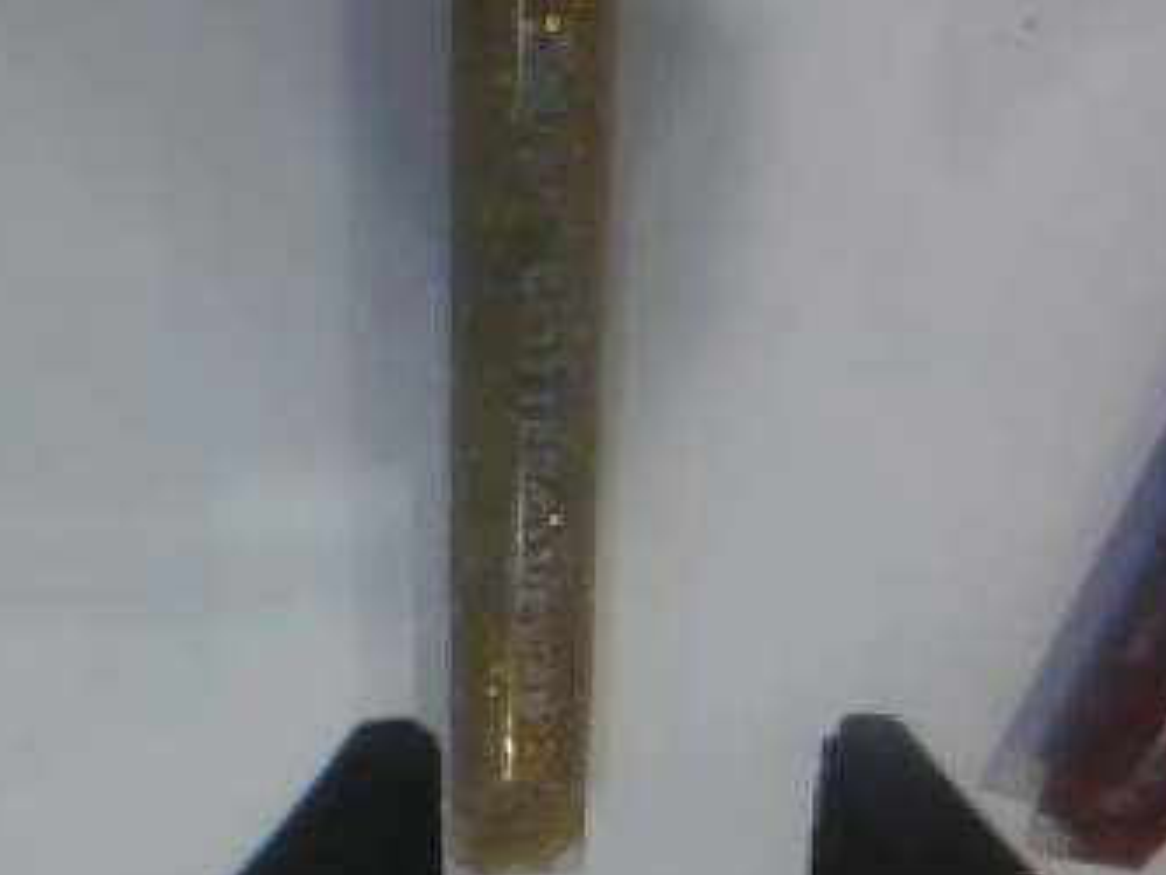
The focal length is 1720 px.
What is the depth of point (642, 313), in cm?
16.3
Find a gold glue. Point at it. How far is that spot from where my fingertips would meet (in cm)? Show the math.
Where the fingertips would meet: at (628, 839), depth ~ 12.0 cm
Gold glue: at (530, 407), depth ~ 15.4 cm
Forward = object depth - fingertip depth = 15.4 - 12.0 = 3.4 cm
Right of the fingertips ~ -0.8 cm
Down from the fingertips ~ -3.0 cm
Distance = sqrt(forward**2 + right**2 + down**2) = sqrt(3.4**2 + (-0.8)**2 + (-3.0)**2) = 4.6 cm
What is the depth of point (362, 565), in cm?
17.1
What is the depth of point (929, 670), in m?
0.181
